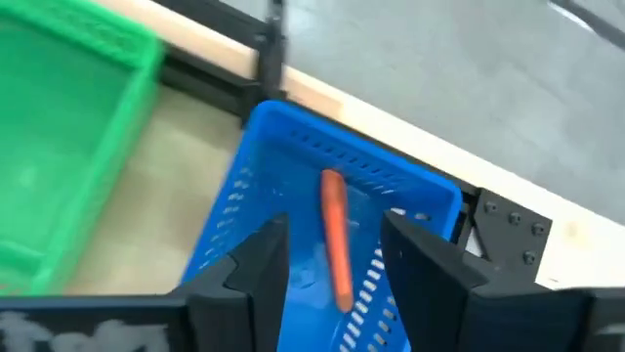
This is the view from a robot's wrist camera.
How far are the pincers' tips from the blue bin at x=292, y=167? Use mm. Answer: 95 millimeters
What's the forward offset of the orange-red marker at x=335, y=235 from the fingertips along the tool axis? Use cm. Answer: 7.2 centimeters
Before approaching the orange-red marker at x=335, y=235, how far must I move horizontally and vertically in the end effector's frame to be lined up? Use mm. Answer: right by 4 millimeters, then down by 47 millimeters
